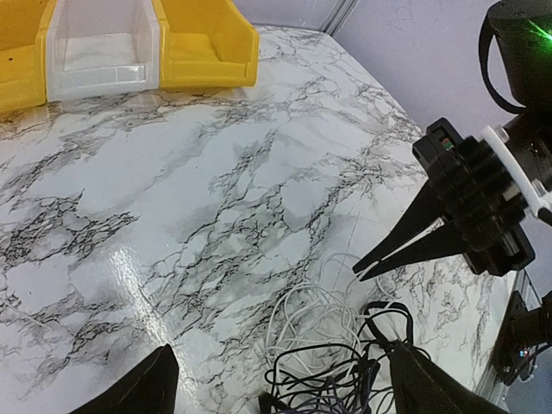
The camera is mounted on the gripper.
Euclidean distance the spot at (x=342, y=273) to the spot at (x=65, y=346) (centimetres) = 25.3
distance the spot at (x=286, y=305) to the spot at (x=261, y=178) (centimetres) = 13.2
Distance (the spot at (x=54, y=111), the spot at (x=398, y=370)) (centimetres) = 35.6
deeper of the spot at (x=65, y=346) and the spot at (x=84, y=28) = spot at (x=84, y=28)
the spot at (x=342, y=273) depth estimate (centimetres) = 28.3
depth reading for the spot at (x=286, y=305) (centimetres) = 24.2
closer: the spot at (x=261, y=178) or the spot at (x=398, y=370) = spot at (x=398, y=370)
